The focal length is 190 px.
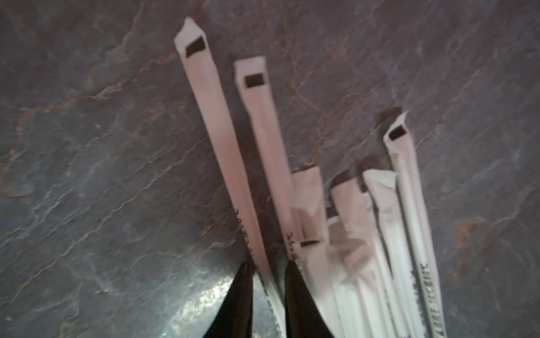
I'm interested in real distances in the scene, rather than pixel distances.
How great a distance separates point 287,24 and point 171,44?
0.169ft

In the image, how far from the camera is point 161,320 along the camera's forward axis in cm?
9.9

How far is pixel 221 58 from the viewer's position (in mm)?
84

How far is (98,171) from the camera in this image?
86 mm

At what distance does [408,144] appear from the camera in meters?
0.095

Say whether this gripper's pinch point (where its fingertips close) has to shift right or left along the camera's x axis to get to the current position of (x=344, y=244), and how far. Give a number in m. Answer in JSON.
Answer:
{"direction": "right", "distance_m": 0.039}

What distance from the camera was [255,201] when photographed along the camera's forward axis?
9.4 cm

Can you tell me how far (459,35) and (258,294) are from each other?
157 millimetres

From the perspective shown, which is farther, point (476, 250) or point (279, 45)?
point (476, 250)

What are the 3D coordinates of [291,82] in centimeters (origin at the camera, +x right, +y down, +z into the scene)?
(1.2, -3.6, 8.8)

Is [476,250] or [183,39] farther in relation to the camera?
[476,250]

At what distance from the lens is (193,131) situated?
8.7 cm

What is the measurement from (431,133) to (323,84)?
0.062 metres

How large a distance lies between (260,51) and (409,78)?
73 millimetres

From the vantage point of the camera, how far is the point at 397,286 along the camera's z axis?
10.3 centimetres

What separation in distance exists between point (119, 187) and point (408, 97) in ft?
0.473

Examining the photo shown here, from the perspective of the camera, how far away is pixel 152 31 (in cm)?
8.0

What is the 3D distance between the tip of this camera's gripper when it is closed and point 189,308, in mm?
45

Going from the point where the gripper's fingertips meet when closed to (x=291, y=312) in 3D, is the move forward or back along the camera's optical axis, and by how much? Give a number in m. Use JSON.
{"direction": "back", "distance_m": 0.027}

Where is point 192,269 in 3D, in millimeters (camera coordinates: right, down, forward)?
(-38, 49, 96)

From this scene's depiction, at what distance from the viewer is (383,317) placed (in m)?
0.101

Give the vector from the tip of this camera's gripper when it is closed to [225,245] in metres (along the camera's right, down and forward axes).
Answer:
(-0.021, -0.013, 0.001)

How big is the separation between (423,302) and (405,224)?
45 millimetres

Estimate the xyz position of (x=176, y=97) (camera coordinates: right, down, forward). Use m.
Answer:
(-0.040, -0.029, 0.085)
